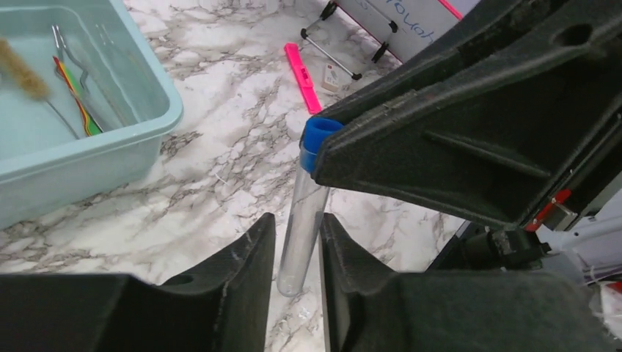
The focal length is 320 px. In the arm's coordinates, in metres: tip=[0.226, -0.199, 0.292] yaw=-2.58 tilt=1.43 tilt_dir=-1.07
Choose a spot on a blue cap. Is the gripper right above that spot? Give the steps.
Blue cap: at (320, 127)
Spot straight below the gripper: (298, 219)
Error right in the picture ≈ -0.014 m, after correcting for the viewing angle (in raw pixels, the point is right of the landing spot)
Error up in the picture ≈ 0.010 m
Picture right, in the arm's axes = (cos(yaw), sin(yaw)) = (cos(-2.58), sin(-2.58)) = (-0.846, -0.533)
Picture up, in the arm's axes = (-sin(yaw), cos(yaw)) = (0.533, -0.846)
Move = error right · picture right + error up · picture up = -0.014 · (-0.846, -0.533) + 0.010 · (0.533, -0.846) = (0.017, -0.001) m
New position = tip + move = (0.226, -0.199) + (0.017, -0.001) = (0.243, -0.200) m
Length of the move = √(0.017² + (-0.001)²) = 0.017 m
Lined up (within 0.02 m)? 0.017 < 0.02, so yes
